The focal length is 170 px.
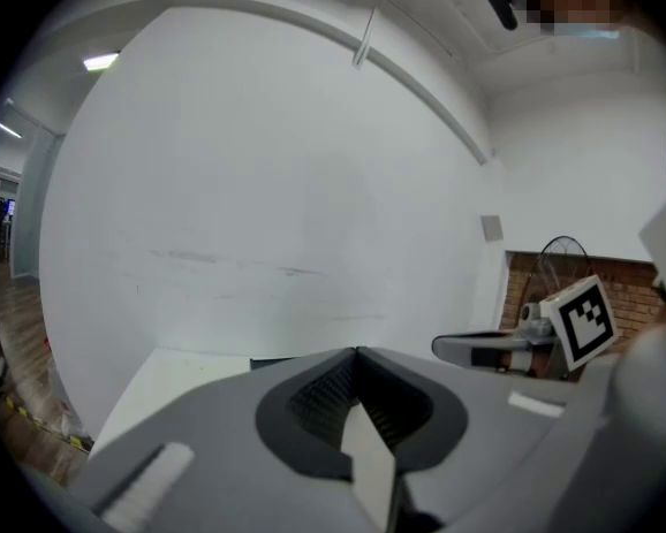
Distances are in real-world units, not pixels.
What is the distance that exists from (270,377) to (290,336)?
0.504 metres

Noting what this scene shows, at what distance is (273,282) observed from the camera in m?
0.497

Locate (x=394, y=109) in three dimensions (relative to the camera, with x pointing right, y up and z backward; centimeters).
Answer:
(27.0, 73.1, -61.2)

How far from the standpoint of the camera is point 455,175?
839 millimetres

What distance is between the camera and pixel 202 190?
1.283ft

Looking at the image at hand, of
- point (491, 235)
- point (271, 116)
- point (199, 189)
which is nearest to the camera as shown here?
point (199, 189)

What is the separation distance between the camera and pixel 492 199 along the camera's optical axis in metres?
1.032

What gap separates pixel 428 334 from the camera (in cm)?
83.5

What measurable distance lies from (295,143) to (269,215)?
0.247 meters

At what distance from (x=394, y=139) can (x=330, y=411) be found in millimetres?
877

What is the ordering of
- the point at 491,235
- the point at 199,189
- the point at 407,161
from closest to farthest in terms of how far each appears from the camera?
the point at 199,189
the point at 407,161
the point at 491,235

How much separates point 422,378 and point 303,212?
0.514 metres

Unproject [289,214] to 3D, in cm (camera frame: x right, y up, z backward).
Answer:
(-12.8, 15.2, -49.7)

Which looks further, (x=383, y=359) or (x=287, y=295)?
(x=287, y=295)

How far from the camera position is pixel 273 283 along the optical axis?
498 mm

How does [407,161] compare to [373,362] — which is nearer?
[373,362]

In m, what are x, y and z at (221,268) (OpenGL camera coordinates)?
(-0.303, -0.006, -0.437)

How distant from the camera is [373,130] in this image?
22.85 inches

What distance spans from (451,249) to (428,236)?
23.6 cm

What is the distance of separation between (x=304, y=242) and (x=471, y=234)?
3.686 ft

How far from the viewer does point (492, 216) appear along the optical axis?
0.934 meters

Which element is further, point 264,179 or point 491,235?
point 491,235

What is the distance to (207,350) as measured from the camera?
429mm
